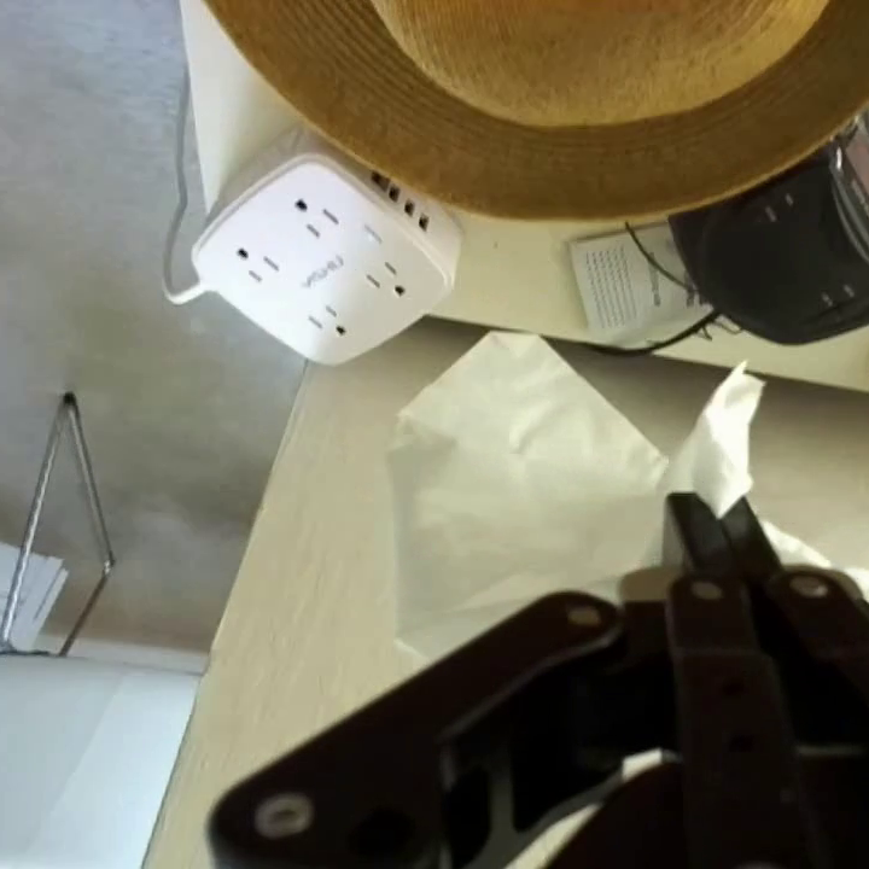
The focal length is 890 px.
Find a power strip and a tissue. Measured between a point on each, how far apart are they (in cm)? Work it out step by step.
Power strip: at (325, 254), depth: about 42.6 cm
Tissue: at (525, 494), depth: about 17.5 cm
Offset in the image plane: about 14.5 cm
Depth offset = 42.6 - 17.5 = 25.1 cm
Straight-line distance = sqrt(offset in the image plane^2 + depth offset^2) = sqrt(14.5^2 + 25.1^2) = 29.0 cm
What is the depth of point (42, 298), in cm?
135.8
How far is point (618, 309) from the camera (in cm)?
48.9
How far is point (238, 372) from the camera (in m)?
1.46
